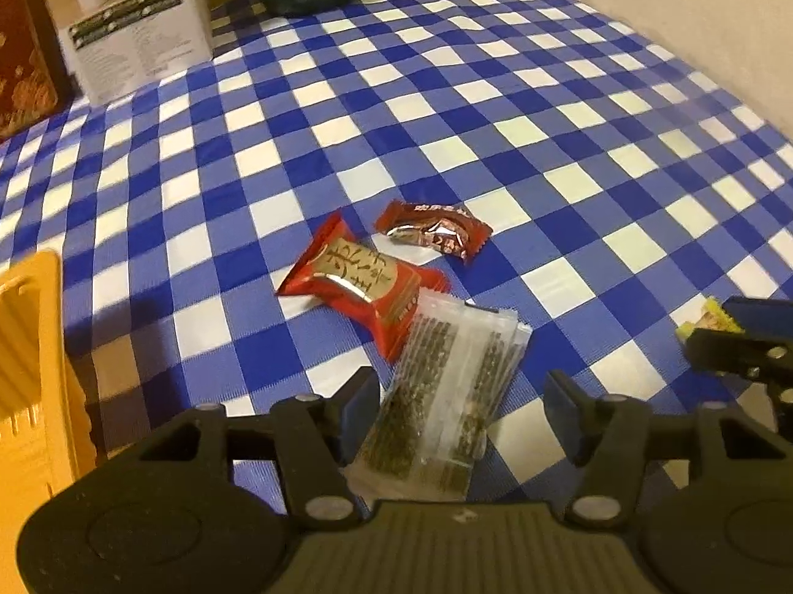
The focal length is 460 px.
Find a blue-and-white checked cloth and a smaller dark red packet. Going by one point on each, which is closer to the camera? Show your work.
Blue-and-white checked cloth: pixel (633, 192), depth ≈ 26.7 cm
Smaller dark red packet: pixel (443, 228), depth ≈ 22.1 cm
Depths: 22.1 < 26.7
Closer: smaller dark red packet
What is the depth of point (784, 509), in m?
0.05
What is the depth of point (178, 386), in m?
0.17
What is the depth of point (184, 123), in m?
0.29
